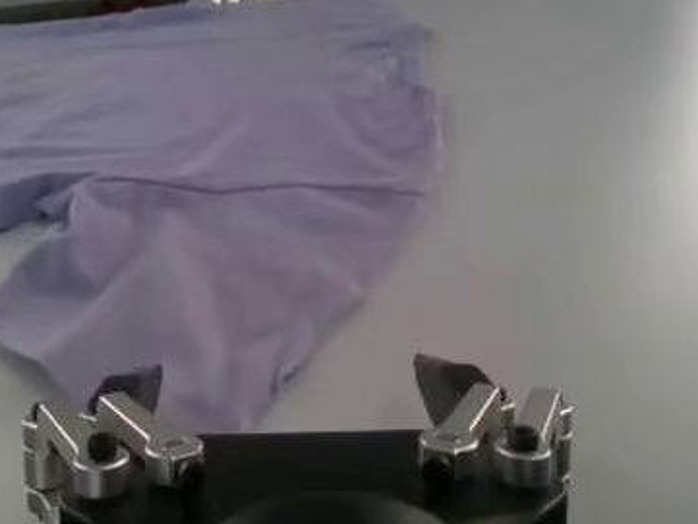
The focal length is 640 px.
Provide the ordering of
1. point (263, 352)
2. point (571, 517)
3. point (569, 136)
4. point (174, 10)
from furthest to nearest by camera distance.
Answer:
1. point (174, 10)
2. point (569, 136)
3. point (263, 352)
4. point (571, 517)

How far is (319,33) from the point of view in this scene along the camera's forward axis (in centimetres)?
55.4

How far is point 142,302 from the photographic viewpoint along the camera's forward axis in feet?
0.955

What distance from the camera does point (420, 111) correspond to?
437 millimetres

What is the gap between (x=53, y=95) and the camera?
492 millimetres

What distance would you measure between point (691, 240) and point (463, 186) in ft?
0.369

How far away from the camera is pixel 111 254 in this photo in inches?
12.25

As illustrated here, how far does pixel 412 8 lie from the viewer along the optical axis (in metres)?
0.596

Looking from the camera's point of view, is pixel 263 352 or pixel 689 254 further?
pixel 689 254

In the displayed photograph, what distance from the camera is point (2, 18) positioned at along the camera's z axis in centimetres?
131.3

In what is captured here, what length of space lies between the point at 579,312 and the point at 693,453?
2.84 inches

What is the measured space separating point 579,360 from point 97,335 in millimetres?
201

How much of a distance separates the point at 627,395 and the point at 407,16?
1.386ft

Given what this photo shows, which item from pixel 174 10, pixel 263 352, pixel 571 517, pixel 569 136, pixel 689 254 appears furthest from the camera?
pixel 174 10

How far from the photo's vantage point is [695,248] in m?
0.320

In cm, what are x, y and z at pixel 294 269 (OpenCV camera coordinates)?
(-2.7, 0.4, 31.1)

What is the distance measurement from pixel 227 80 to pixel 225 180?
150 millimetres

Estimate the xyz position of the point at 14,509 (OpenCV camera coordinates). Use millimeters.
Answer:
(-118, 87, 217)

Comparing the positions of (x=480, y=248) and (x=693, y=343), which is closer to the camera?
(x=693, y=343)

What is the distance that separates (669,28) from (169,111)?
0.395 m

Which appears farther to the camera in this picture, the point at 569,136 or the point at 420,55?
the point at 420,55

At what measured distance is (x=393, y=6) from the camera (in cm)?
59.7

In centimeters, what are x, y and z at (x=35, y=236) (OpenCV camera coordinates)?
(-17.7, -1.4, 34.4)
